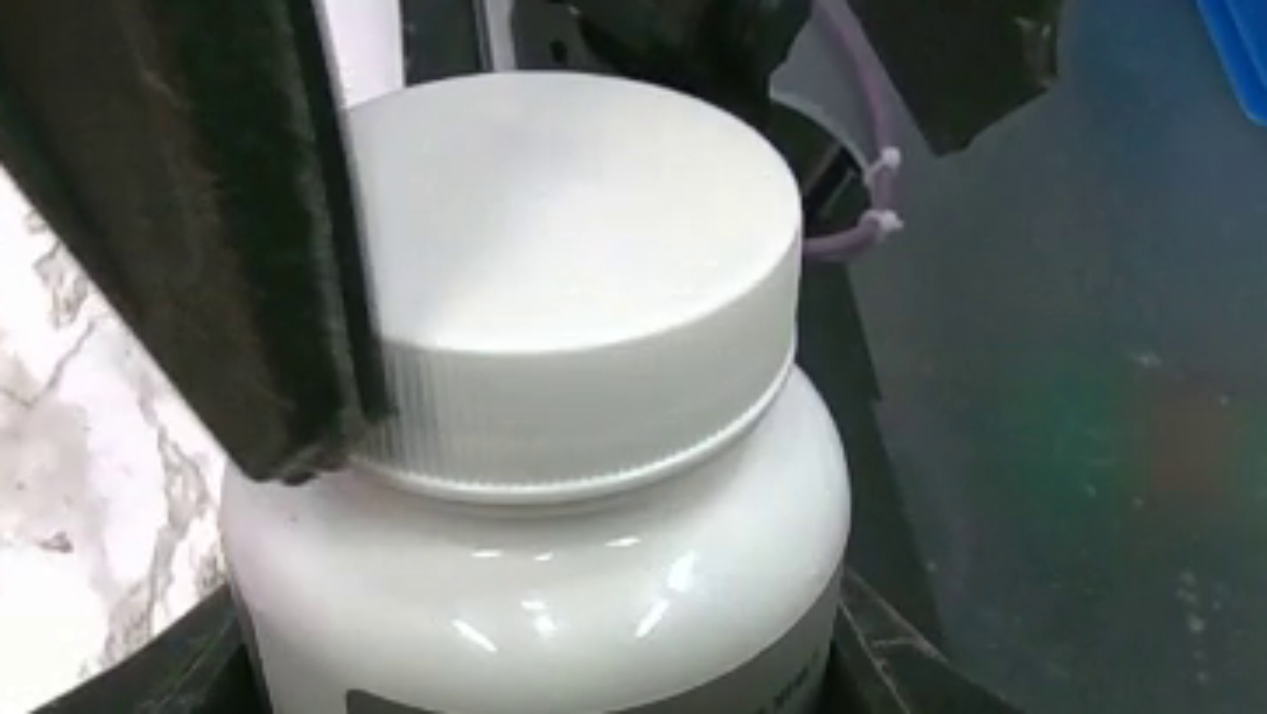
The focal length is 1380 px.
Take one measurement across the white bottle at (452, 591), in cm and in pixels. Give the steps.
True size ≈ 4.4 cm
Edge pixels: (236, 591), (834, 591)
Size in pixels = 834 − 236 = 598 px
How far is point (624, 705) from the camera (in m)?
0.093
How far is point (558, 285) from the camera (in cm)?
8.5
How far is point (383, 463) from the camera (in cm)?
8.7
